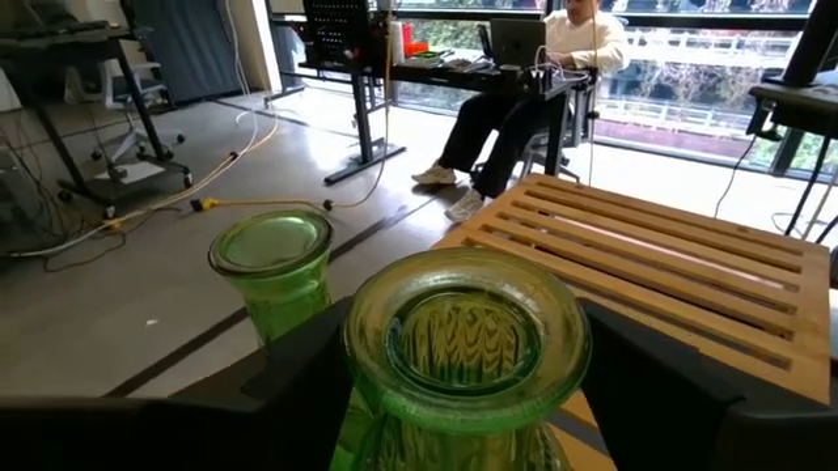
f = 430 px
Measure how far the vase at pixel (466, 334) is from the gripper's fingertips. about 0.8 inches
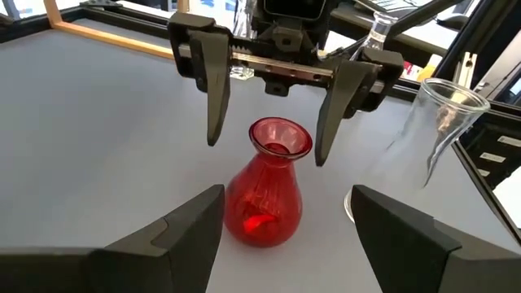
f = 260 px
Measure how far the red vase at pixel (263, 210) is from the gripper's fingertips. about 3.1 inches
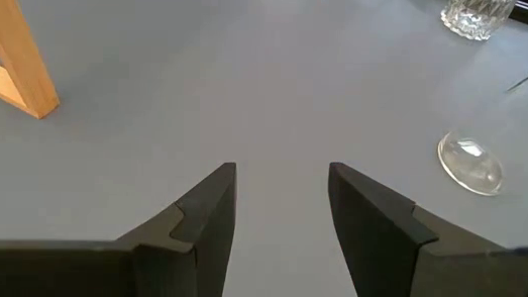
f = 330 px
Measure how far the vase at pixel (476, 12) is from the gripper's fingertips. about 16.3 inches
